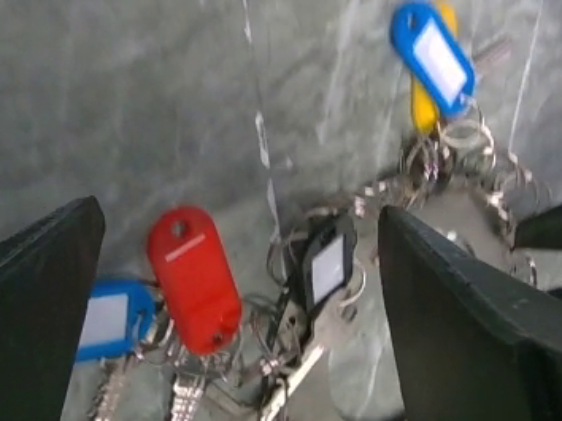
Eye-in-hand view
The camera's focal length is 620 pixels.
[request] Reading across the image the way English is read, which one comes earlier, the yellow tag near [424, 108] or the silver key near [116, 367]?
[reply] The silver key
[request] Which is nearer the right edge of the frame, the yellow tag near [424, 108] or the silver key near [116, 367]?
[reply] The yellow tag
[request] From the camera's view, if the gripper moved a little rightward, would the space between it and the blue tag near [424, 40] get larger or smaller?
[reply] Smaller
